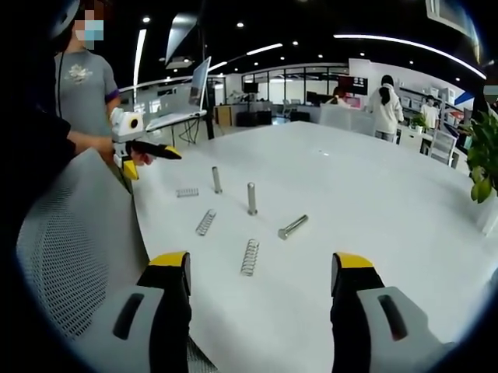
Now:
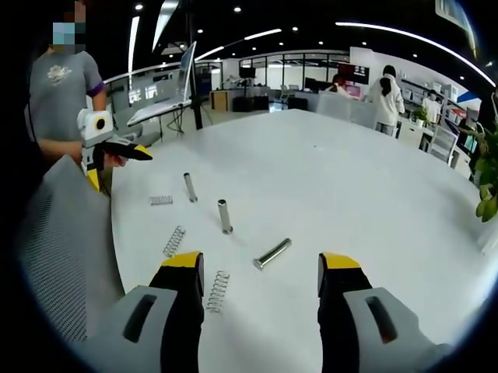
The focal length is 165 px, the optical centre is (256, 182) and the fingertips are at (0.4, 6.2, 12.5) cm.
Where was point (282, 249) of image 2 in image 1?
[300, 223]
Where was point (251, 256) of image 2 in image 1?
[276, 229]
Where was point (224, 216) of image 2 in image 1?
[251, 198]
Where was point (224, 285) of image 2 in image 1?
[255, 250]
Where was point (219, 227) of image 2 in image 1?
[244, 210]
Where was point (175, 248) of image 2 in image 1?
[206, 228]
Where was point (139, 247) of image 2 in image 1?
[170, 230]
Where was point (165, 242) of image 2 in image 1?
[196, 223]
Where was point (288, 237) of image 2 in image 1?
[305, 214]
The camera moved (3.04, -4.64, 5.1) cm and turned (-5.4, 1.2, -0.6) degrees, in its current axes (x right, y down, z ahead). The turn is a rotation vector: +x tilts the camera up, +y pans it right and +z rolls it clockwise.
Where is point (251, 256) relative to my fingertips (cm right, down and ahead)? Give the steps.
Same point in image 1: (276, 229)
Lens distortion: too large to triangulate
Estimated depth ≈ 19.8 cm
Right of the camera ≈ -0.6 cm
Down from the camera ≈ 9.6 cm
Offset = (right, down, depth) − fingertips = (-0.6, 9.6, 19.8) − (0.4, 6.2, 12.5) = (-1.0, 3.4, 7.3) cm
Would the fingertips close on that exact spot? no
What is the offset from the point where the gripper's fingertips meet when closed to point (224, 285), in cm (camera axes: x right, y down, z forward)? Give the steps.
Same point in image 1: (255, 250)
Lens distortion: too large to triangulate
Estimated depth ≈ 16.3 cm
Right of the camera ≈ -3.7 cm
Down from the camera ≈ 12.1 cm
Offset = (right, down, depth) − fingertips = (-3.7, 12.1, 16.3) − (0.4, 6.2, 12.5) = (-4.1, 5.9, 3.8) cm
Would the fingertips close on that exact spot? no
